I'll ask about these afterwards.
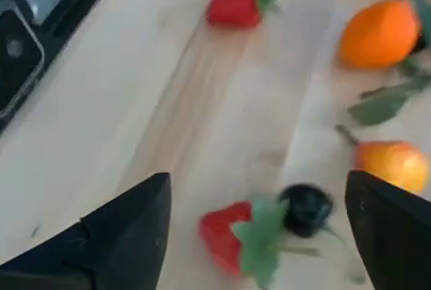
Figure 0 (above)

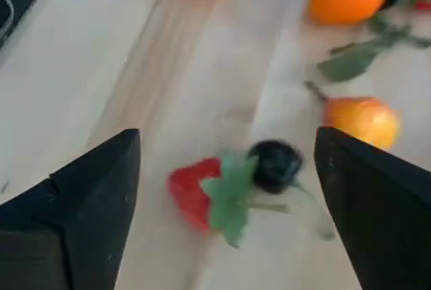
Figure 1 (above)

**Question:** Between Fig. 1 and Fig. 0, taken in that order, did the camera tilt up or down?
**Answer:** Up.

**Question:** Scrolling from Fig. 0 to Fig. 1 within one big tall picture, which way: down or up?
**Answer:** Down.

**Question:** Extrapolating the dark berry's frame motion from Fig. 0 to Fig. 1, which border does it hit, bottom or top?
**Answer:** Top.

